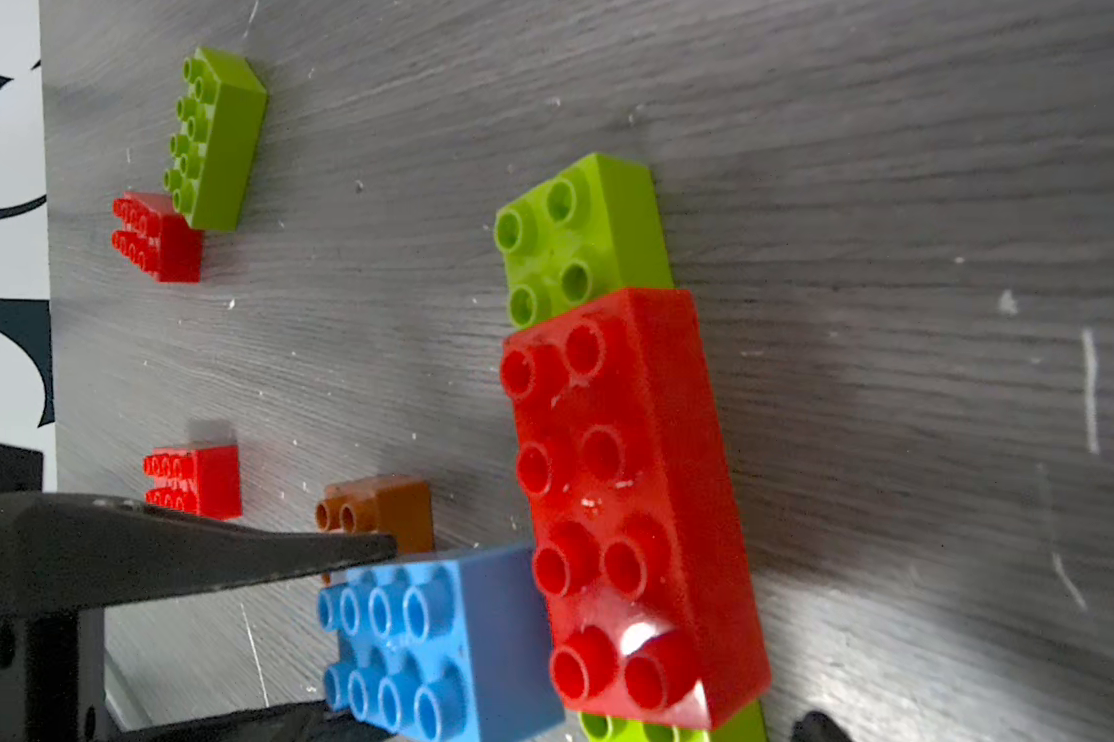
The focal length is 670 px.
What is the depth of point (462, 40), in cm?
19.3
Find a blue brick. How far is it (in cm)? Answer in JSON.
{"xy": [440, 626], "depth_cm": 12.6}
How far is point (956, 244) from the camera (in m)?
0.109
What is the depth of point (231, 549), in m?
0.143
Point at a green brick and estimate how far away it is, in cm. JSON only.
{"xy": [580, 235], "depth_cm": 13.3}
